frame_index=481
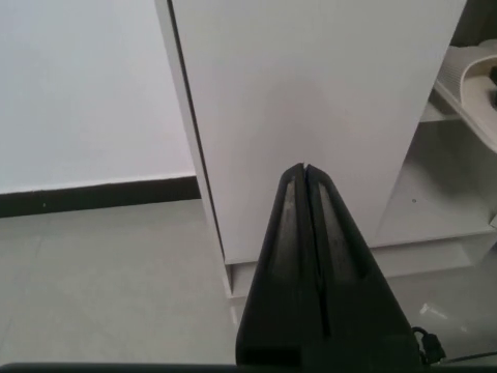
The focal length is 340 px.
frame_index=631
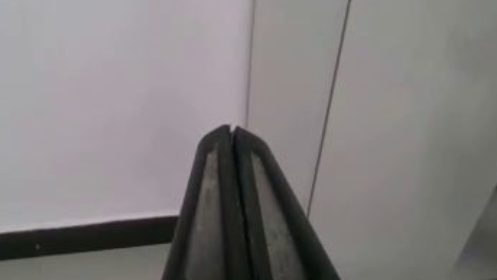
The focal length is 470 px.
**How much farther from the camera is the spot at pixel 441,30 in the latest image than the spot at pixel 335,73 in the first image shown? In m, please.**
0.125 m.

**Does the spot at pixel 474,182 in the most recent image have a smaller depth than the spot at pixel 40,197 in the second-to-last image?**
Yes.

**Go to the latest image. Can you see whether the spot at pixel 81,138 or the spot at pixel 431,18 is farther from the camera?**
The spot at pixel 81,138.

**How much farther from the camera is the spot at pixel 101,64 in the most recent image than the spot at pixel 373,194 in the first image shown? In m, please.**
0.199 m.

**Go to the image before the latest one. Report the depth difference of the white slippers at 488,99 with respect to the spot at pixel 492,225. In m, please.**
-0.128 m.

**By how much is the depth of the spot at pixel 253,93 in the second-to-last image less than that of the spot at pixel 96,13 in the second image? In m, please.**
0.263 m.

